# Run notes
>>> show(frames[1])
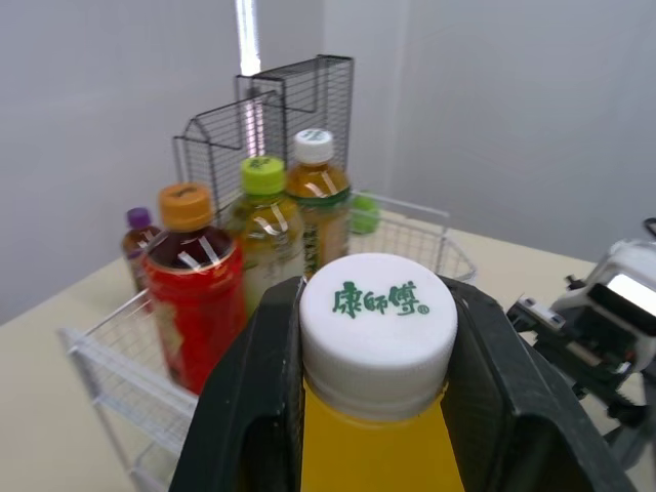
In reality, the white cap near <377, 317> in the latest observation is 3 cm wide.
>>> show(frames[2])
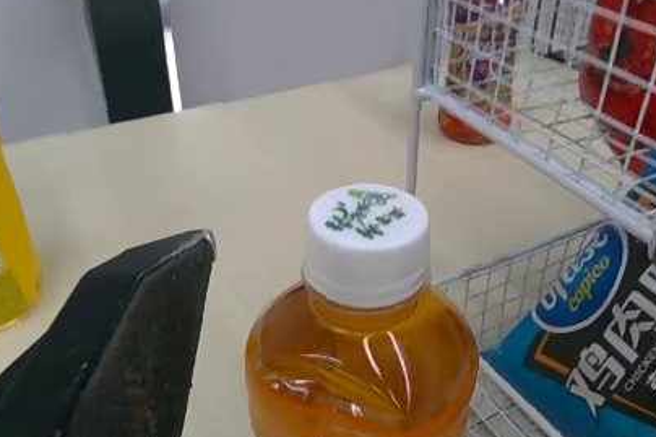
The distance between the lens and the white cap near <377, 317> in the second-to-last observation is 8 cm.
